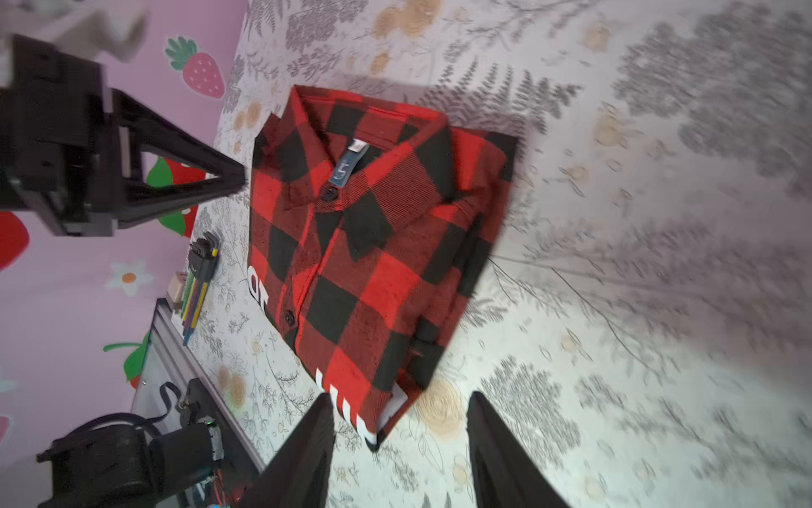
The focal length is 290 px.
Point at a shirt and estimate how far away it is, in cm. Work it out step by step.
Pixel: (368, 258)
Opposite edges: (312, 377), (404, 103)
Size in pixels = √((404 - 312)² + (377 - 103)²) = 289 px
Real size ≈ 19.8 cm
Depth = focal length · real size / size in pixels = 290 · 19.8 / 289 = 19.9 cm
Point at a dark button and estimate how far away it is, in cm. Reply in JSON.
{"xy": [328, 193], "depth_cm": 21.1}
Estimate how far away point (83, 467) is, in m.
0.247
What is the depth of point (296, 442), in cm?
7.2
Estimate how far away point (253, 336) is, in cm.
35.7
